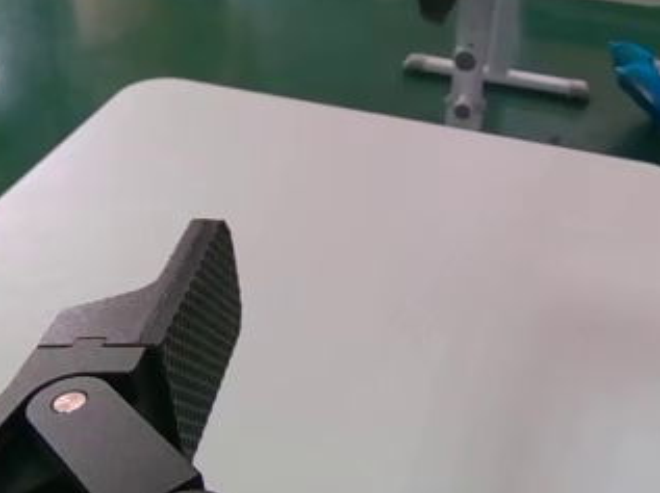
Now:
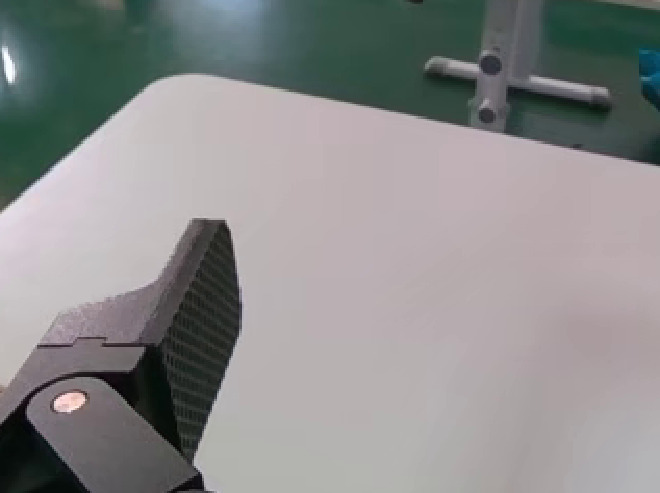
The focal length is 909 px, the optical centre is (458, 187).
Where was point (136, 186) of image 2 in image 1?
[108, 192]
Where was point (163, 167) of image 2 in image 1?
[135, 172]
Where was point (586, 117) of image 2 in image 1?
[562, 110]
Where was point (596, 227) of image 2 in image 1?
[567, 222]
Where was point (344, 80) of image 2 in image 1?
[323, 78]
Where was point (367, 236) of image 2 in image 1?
[339, 236]
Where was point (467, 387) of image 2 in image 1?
[439, 384]
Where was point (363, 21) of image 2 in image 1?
[341, 19]
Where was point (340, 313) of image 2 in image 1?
[313, 313]
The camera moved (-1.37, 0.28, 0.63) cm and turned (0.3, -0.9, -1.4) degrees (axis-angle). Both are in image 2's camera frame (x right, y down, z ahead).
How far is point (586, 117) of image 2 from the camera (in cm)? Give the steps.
In image 1: (562, 110)
Lens distortion: small
Corrected for the turn = (562, 110) rotated by (-0.3, 0.9, 1.4) degrees = (578, 117)
Disparity in x = 578 − 586 = -8 px, too small to triangulate
Estimated depth ≈ 262.0 cm
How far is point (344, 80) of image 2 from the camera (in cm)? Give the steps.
In image 1: (323, 78)
Lens distortion: small
Corrected for the turn = (323, 78) rotated by (-0.3, 0.9, 1.4) degrees = (340, 80)
Disparity in x = 340 − 344 = -4 px, too small to triangulate
Estimated depth ≈ 262.5 cm
